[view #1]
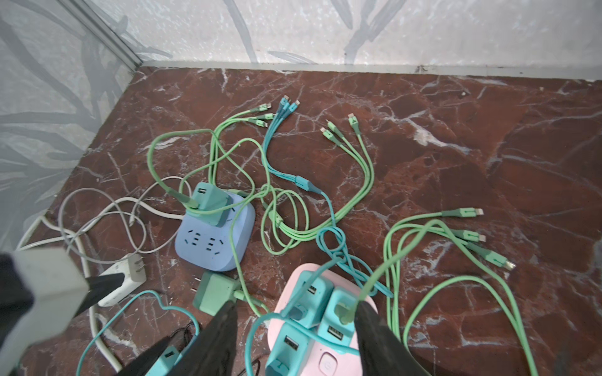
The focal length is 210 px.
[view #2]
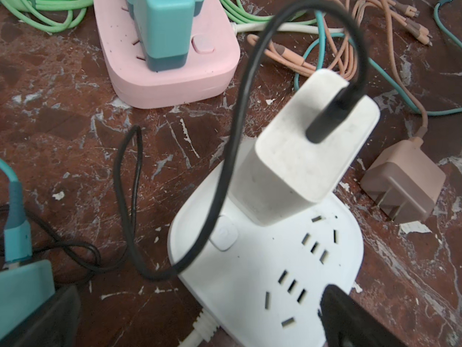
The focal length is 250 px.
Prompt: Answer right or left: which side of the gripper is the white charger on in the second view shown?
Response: right

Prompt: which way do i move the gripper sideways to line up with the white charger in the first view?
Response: left

